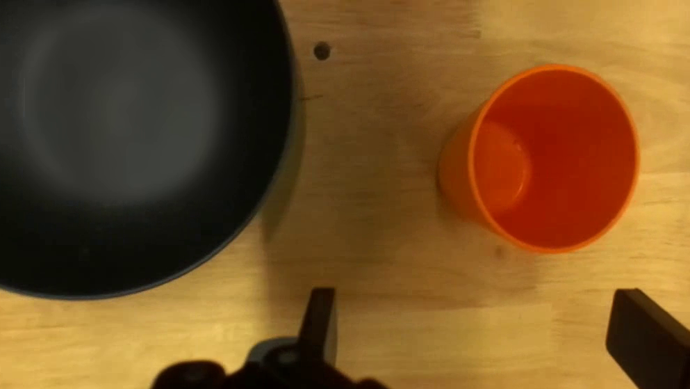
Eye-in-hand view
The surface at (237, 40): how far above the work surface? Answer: 2.4 centimetres
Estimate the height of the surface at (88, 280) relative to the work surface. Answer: 5.1 centimetres
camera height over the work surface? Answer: 29.1 centimetres
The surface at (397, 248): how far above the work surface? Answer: 0.0 centimetres
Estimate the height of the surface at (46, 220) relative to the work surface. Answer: 1.7 centimetres
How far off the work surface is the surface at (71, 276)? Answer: 4.7 centimetres
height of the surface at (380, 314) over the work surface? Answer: 0.0 centimetres
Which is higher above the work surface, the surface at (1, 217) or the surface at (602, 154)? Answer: the surface at (602, 154)
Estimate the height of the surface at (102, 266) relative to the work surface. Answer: 3.8 centimetres
